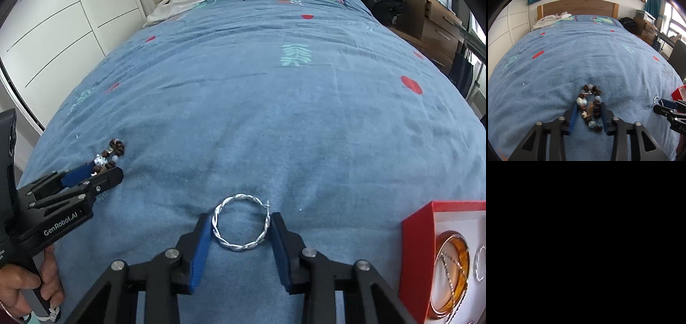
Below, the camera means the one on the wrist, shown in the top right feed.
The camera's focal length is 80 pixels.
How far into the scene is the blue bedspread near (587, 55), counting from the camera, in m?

0.195 m

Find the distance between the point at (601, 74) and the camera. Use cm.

15.2 cm

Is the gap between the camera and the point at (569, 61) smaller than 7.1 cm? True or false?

False

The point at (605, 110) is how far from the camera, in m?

0.090 m

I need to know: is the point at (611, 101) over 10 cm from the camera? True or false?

True

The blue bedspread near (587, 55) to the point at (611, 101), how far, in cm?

13.7 cm

